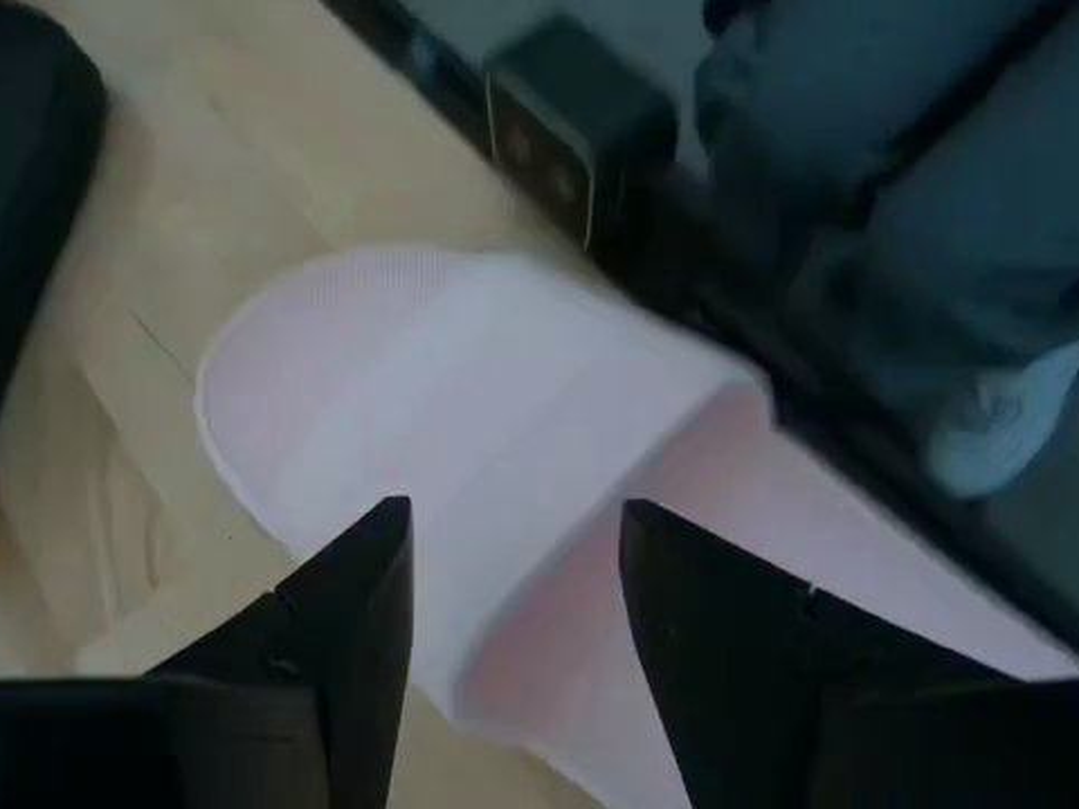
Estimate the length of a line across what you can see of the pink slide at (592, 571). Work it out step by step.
Real size ≈ 9.4 cm
Edges: (458, 722), (763, 380)
Apparent size = √((763 - 458)² + (722 - 380)²) = 458 px
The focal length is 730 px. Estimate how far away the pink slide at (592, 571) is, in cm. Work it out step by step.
Depth = focal length · real size / apparent size = 730 · 9.4 / 458 = 15.0 cm
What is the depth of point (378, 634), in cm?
7.8
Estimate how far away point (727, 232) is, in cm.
17.5
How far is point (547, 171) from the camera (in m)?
0.195
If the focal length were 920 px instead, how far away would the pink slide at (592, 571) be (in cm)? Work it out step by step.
Depth = focal length · real size / apparent size = 920 · 9.4 / 458 = 18.9 cm
